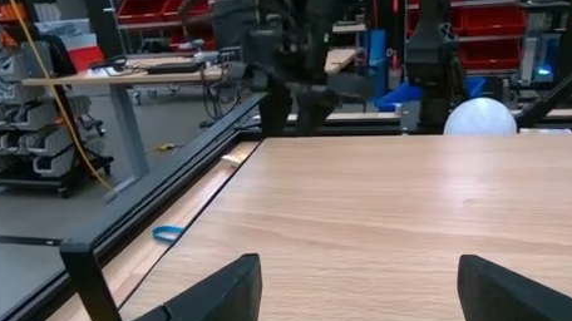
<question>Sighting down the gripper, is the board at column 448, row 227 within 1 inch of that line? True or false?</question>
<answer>False</answer>
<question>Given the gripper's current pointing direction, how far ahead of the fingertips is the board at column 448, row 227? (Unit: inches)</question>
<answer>Around 3.1 inches forward.</answer>
